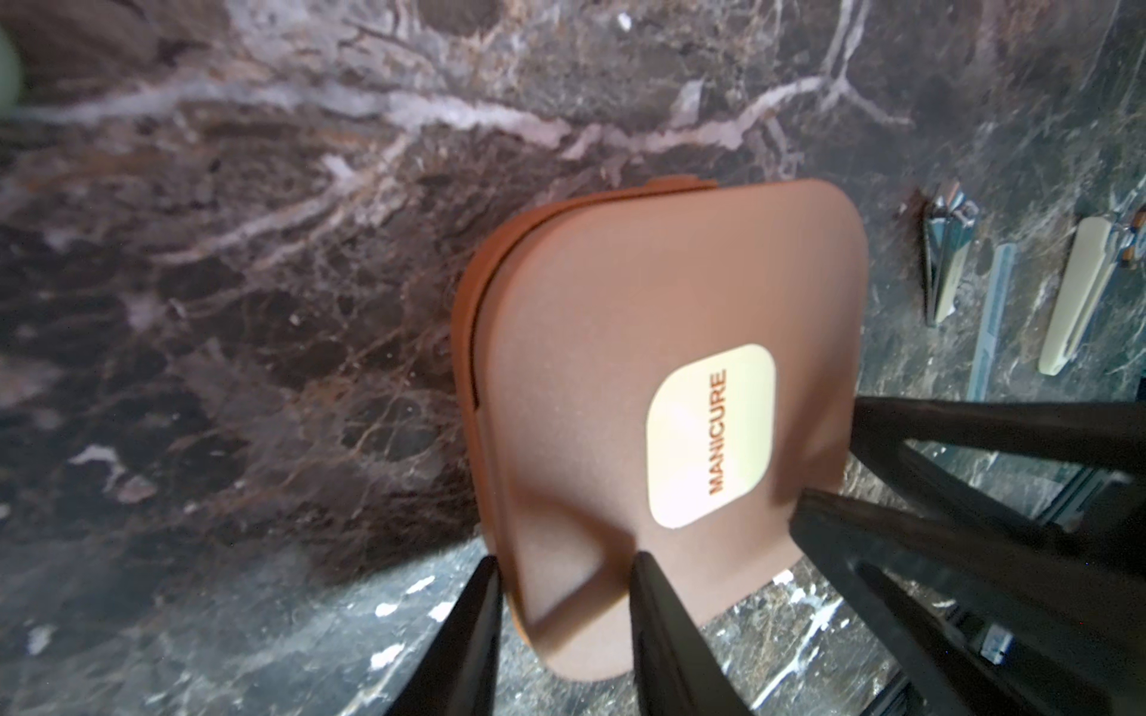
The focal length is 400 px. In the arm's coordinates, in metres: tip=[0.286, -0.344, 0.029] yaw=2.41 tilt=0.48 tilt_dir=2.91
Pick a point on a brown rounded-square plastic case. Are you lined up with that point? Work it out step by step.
Brown rounded-square plastic case: at (619, 311)
Spot straight below the gripper: (563, 574)
Offset right in the image ≈ 0.008 m
Offset up in the image ≈ 0.060 m
Image right, in the arm's axes = (cos(yaw), sin(yaw)) = (cos(2.41), sin(2.41)) = (-0.744, 0.668)
Image up, in the arm's axes = (-sin(yaw), cos(yaw)) = (-0.668, -0.744)
Move = offset right · image right + offset up · image up = 0.008 · (-0.744, 0.668) + 0.060 · (-0.668, -0.744) = (-0.046, -0.039) m
Goal = tip + move = (0.286, -0.344) + (-0.046, -0.039) = (0.240, -0.383) m
Distance to move = √((-0.046)² + (-0.039)²) = 0.060 m
Lined up (within 0.02 m)? 0.060 ≥ 0.02, so no
